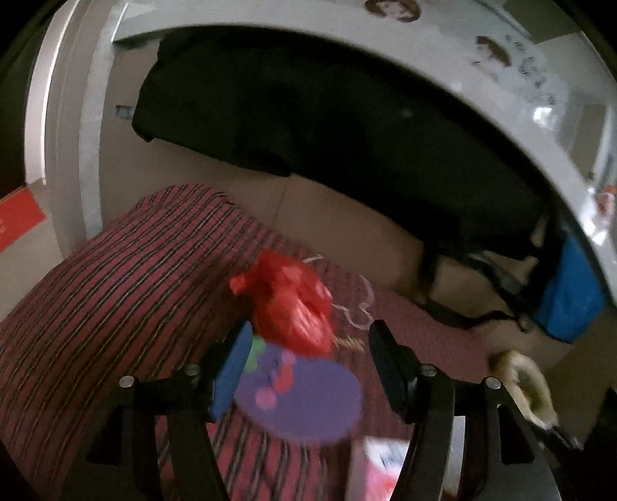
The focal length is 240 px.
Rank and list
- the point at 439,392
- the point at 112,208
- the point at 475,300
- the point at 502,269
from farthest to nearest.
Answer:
the point at 112,208 > the point at 475,300 > the point at 502,269 > the point at 439,392

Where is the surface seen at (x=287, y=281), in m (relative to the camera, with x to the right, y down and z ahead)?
(-0.015, 0.015, 0.163)

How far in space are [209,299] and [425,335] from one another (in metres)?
0.278

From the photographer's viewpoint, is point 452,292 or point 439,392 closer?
point 439,392

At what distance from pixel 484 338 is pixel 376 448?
36.6cm

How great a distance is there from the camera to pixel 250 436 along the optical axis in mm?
131

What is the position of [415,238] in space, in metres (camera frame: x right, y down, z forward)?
(0.147, -0.029, 0.301)

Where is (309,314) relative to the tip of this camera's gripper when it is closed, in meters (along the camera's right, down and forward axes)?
(0.001, 0.003, 0.029)

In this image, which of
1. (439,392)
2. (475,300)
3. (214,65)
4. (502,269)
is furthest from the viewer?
(475,300)

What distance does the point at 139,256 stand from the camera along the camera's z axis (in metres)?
0.210

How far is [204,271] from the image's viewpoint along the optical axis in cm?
23.7

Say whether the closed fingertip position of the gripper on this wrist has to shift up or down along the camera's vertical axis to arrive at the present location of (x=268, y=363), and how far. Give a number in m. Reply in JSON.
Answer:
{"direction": "down", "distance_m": 0.038}

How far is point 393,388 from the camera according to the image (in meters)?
0.075

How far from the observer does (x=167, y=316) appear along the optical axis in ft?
0.589

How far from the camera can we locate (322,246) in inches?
13.57

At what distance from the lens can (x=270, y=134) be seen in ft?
0.846

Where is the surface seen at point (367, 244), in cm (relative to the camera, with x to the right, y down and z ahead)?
(8.2, -2.2, 32.5)

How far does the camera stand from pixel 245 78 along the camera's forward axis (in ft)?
0.722

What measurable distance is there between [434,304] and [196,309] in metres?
0.325

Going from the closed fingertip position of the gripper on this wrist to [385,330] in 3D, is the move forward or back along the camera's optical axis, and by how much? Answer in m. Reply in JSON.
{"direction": "back", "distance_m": 0.030}

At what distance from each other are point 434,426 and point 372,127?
266mm

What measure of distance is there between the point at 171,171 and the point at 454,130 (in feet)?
1.411

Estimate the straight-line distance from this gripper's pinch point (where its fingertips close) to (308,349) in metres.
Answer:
0.043

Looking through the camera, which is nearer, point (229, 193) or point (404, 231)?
point (404, 231)

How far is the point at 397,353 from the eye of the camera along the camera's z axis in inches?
3.33

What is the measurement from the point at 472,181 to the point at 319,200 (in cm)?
20.2

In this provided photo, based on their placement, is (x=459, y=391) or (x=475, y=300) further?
(x=475, y=300)
